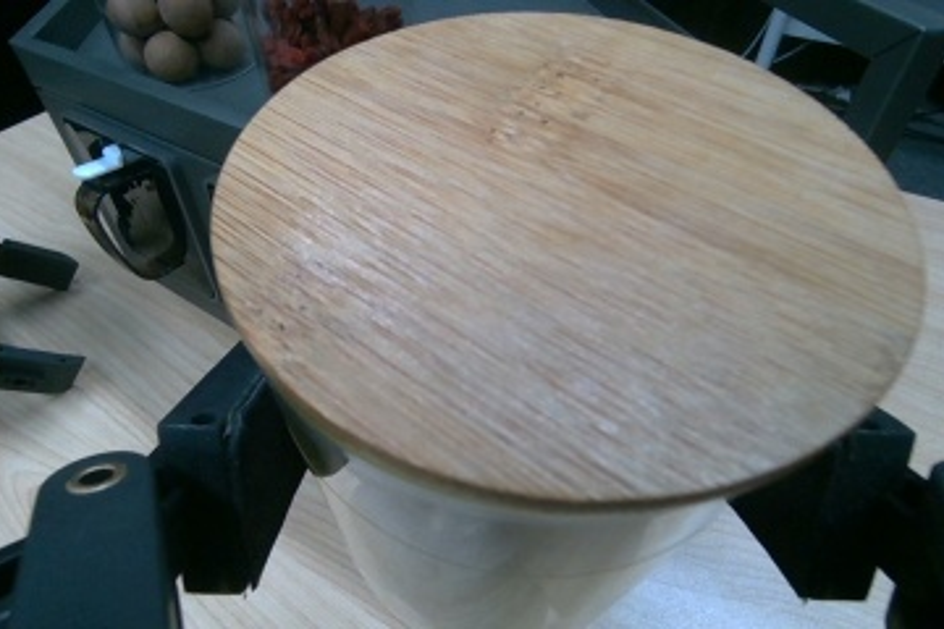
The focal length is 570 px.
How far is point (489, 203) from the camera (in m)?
0.07
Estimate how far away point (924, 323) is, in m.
0.32
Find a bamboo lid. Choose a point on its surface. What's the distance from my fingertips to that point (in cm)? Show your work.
Where the fingertips would meet: at (497, 347), depth ≈ 11.2 cm
Bamboo lid: at (567, 247), depth ≈ 6.1 cm
Ahead = object depth - fingertip depth = 6.1 - 11.2 = -5.1 cm
Right of the fingertips ≈ 0.4 cm
Down from the fingertips ≈ -1.4 cm
Total distance = sqrt(ahead^2 + right^2 + down^2) = sqrt((-5.1)^2 + 0.4^2 + (-1.4)^2) = 5.3 cm
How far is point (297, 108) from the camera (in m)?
0.08
